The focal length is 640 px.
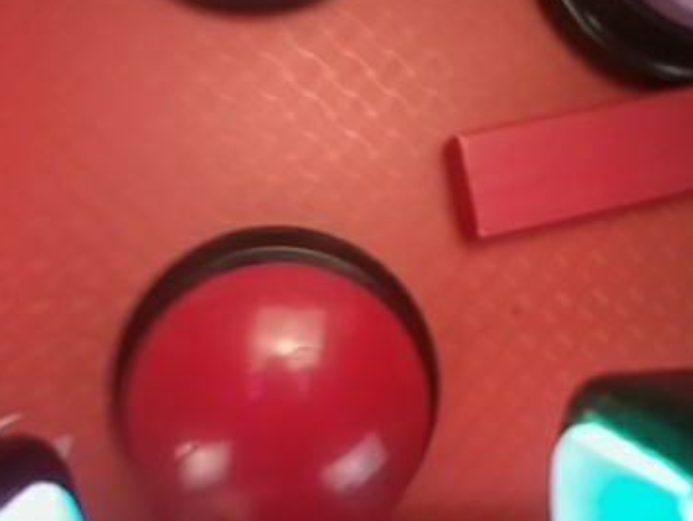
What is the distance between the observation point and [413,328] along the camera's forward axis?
16.3 centimetres

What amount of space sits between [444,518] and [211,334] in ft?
0.307

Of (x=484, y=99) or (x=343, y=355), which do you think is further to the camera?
(x=484, y=99)

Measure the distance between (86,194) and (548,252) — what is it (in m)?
0.135

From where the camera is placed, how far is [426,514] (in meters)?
0.187

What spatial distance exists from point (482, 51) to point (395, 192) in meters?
0.050

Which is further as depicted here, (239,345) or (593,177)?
(593,177)

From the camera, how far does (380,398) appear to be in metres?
0.147

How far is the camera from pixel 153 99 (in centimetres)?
17.9

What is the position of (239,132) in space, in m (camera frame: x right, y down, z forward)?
(-0.031, -0.036, 0.181)

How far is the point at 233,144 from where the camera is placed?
181 millimetres

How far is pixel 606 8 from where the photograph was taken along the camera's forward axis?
0.172m

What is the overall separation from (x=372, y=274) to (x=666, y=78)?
104mm

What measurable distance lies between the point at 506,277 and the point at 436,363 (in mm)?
35

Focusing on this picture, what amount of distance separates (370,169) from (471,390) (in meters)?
0.070

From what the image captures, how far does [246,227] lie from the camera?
17.1cm

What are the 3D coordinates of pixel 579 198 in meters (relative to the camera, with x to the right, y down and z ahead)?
(0.064, -0.017, 0.175)

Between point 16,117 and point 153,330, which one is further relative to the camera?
point 16,117

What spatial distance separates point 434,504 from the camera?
187 mm

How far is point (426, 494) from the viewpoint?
18.6 cm

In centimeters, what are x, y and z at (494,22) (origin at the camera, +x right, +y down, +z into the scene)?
(4.4, -7.1, 18.9)
